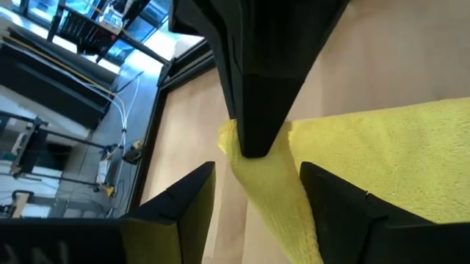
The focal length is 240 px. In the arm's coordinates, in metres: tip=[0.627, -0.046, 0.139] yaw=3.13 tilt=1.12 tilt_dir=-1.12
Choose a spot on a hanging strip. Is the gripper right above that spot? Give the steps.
Hanging strip: at (275, 198)
Spot straight below the gripper: (259, 175)
Offset right in the picture ≈ 0.004 m
Offset up in the picture ≈ -0.010 m
Picture right, in the arm's axes = (cos(yaw), sin(yaw)) = (cos(3.13), sin(3.13)) = (-1.000, 0.012)
Picture up, in the arm's axes = (-sin(yaw), cos(yaw)) = (-0.012, -1.000)
Move = offset right * picture right + offset up * picture up = 0.004 * (-1.000, 0.012) + (-0.010) * (-0.012, -1.000) = (-0.004, 0.010) m
Target = tip + move = (0.627, -0.046) + (-0.004, 0.010) = (0.623, -0.036) m
Distance to move = sqrt((-0.004)^2 + 0.010^2) = 0.011 m
Lined up (within 0.02 m)? 0.011 < 0.02, so yes
